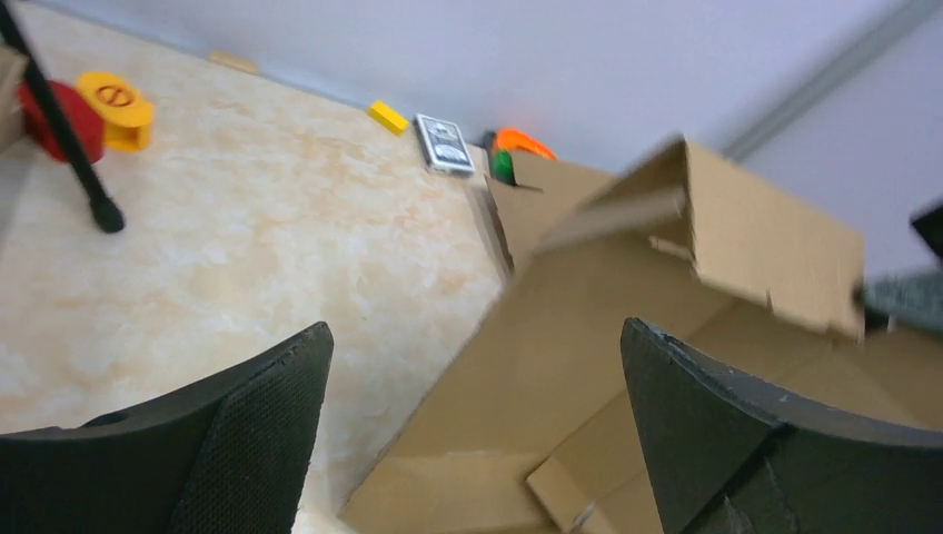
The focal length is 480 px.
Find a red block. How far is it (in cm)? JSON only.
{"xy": [87, 121], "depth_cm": 37.0}
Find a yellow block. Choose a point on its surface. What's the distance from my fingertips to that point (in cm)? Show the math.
Where the fingertips would meet: pixel (479, 329), depth ≈ 14.9 cm
Yellow block: pixel (112, 97), depth ≈ 39.4 cm
Forward = object depth − fingertip depth = 39.4 − 14.9 = 24.5 cm
Right of the fingertips ≈ -30.4 cm
Down from the fingertips ≈ -16.0 cm
Straight-line distance = √(forward² + right² + down²) = √(24.5² + (-30.4)² + (-16.0)²) = 42.2 cm
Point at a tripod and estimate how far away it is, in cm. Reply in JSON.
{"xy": [106, 214], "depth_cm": 35.0}
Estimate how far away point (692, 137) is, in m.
0.860
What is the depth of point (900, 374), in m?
0.275
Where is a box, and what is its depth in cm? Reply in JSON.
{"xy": [499, 453], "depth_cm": 43.4}
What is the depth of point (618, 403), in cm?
41.5
